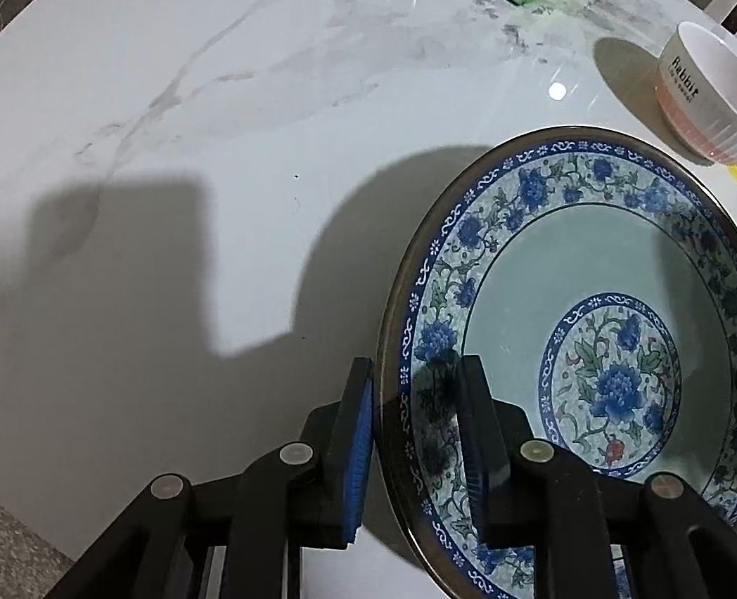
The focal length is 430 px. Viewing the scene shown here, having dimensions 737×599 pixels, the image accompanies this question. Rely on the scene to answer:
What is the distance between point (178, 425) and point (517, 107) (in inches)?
9.07

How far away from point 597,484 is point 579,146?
12.7 centimetres

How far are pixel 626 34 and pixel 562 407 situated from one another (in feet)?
1.116

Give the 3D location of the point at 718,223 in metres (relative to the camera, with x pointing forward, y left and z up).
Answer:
(0.150, -0.161, 0.032)

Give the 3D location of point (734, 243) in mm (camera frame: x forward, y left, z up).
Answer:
(148, -171, 22)

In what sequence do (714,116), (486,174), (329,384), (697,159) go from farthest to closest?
(697,159) → (714,116) → (329,384) → (486,174)

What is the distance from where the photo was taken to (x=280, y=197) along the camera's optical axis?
17.8 centimetres

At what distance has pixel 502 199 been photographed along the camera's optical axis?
138 millimetres

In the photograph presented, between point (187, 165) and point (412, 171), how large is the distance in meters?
0.104

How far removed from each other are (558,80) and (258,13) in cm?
19.5

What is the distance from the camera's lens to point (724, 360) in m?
0.149

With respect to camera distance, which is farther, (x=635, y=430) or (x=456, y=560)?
(x=635, y=430)

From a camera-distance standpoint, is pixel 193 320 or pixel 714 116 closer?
pixel 193 320

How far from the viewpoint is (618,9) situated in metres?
0.292

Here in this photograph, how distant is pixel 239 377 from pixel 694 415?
0.189m

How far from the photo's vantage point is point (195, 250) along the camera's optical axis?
16.6cm

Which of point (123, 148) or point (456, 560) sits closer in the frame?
point (456, 560)

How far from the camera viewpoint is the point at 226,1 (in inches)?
8.54

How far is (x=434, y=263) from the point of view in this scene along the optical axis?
4.99 inches

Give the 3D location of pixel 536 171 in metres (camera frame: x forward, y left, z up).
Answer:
(0.141, -0.060, 0.045)

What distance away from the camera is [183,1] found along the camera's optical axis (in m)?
0.213

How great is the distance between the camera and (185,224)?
0.169 meters

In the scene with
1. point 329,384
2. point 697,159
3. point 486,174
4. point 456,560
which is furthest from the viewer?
point 697,159
